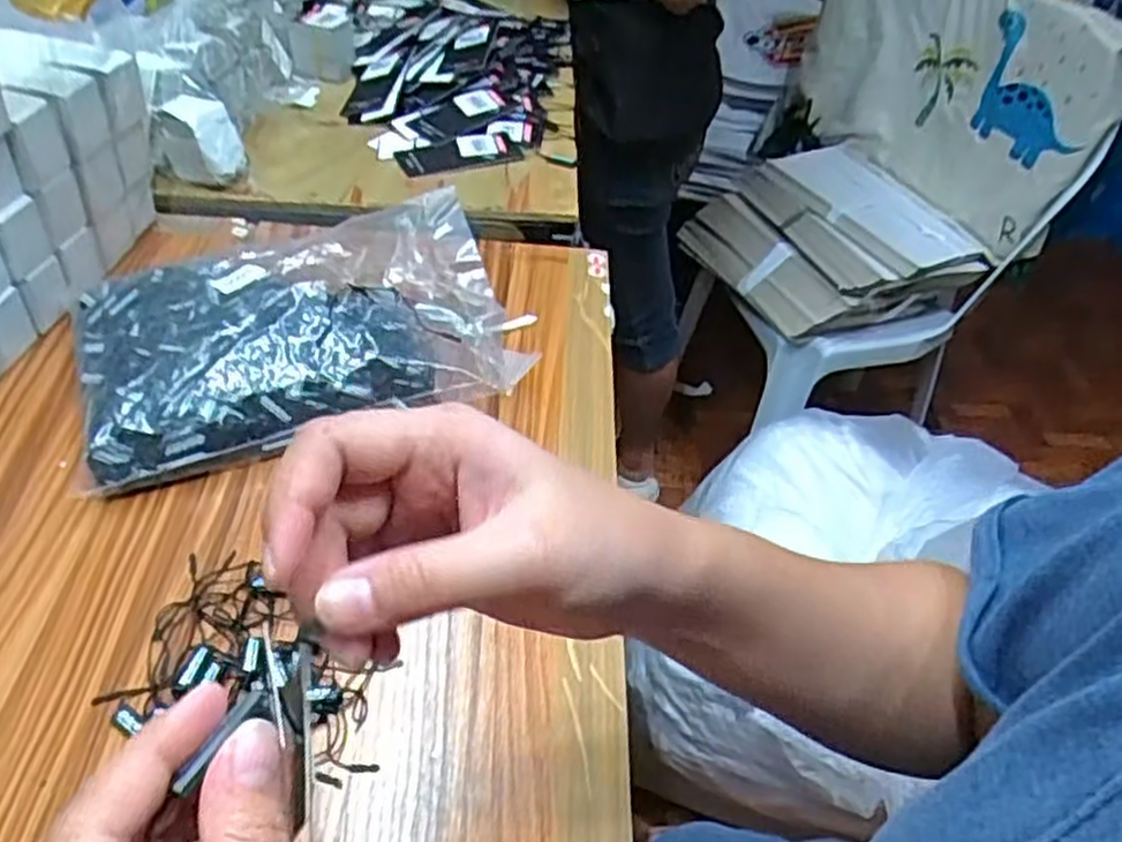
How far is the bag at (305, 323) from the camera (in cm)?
57.0
